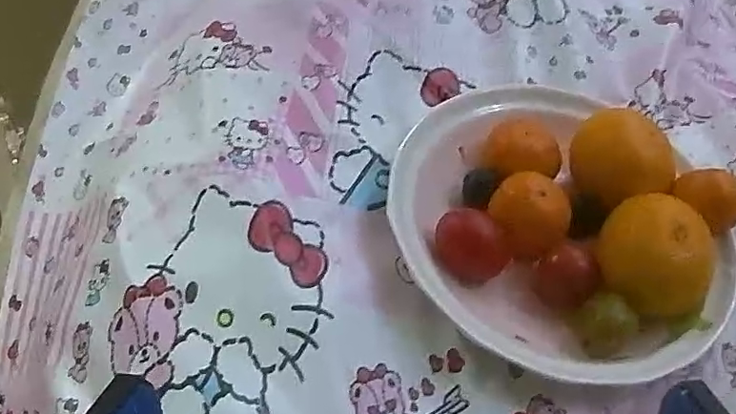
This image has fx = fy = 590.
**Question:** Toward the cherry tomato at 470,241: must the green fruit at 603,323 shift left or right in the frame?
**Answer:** Left.

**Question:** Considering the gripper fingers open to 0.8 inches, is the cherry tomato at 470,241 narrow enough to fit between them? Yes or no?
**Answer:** No.

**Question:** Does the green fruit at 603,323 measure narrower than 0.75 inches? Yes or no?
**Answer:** No.

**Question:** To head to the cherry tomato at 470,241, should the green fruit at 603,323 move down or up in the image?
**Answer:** Up.

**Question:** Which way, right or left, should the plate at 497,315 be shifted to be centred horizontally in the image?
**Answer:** Left.

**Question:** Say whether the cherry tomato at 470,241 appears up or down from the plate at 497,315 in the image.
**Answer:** Up.

